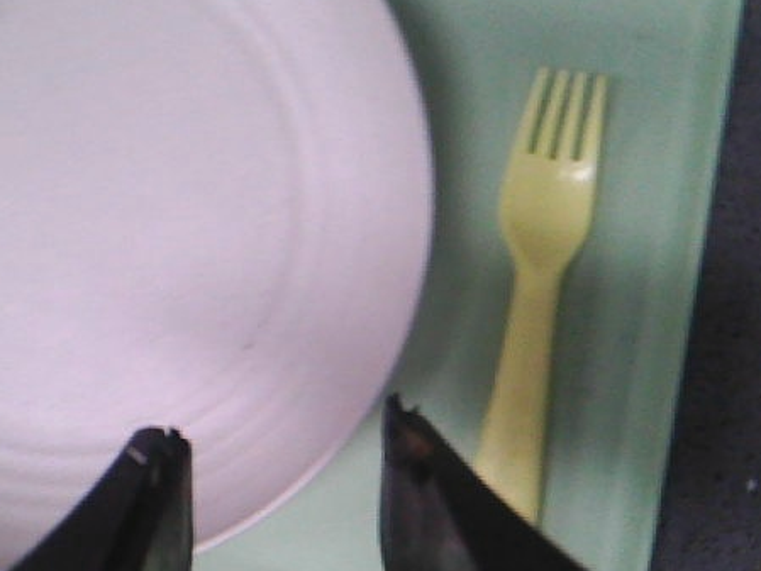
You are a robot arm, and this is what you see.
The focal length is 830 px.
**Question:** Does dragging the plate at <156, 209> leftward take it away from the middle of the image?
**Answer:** yes

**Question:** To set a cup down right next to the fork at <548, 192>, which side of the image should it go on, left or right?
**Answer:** right

